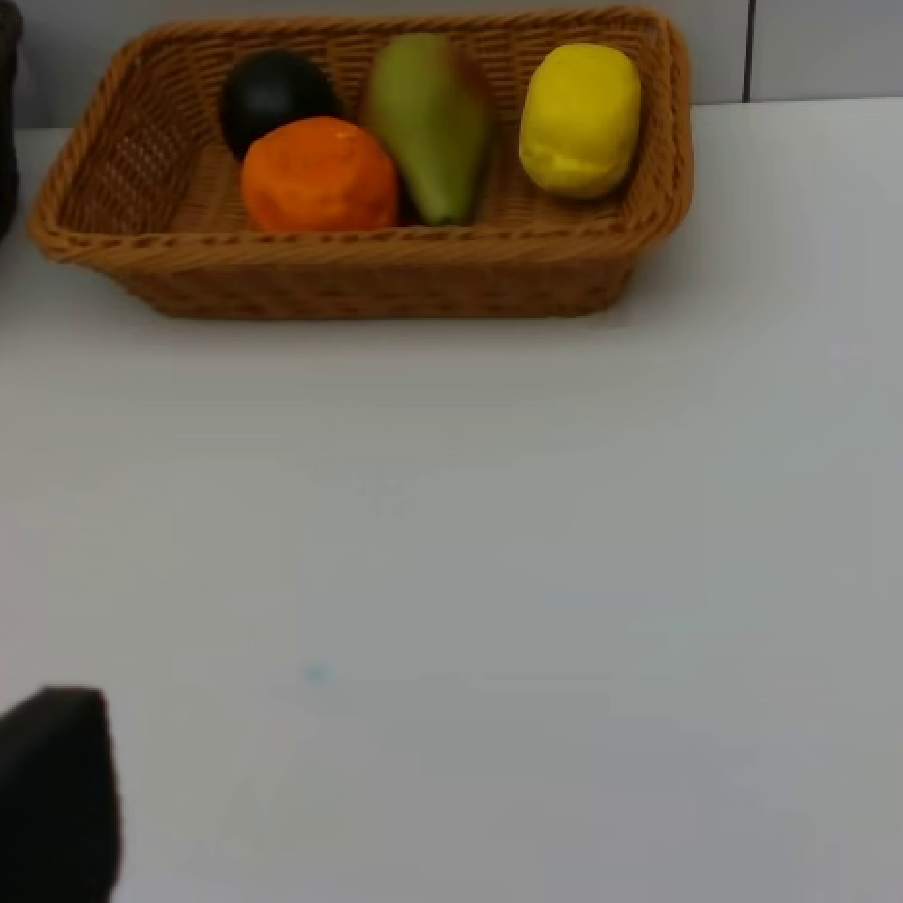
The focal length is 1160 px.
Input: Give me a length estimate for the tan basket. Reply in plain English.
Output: Measured along its longest side, the tan basket is about 0.292 m.
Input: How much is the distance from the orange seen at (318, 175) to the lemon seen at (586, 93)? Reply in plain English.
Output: The Euclidean distance from the orange seen at (318, 175) to the lemon seen at (586, 93) measures 0.133 m.
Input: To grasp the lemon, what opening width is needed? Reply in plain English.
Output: The true width of the lemon is 0.055 m.
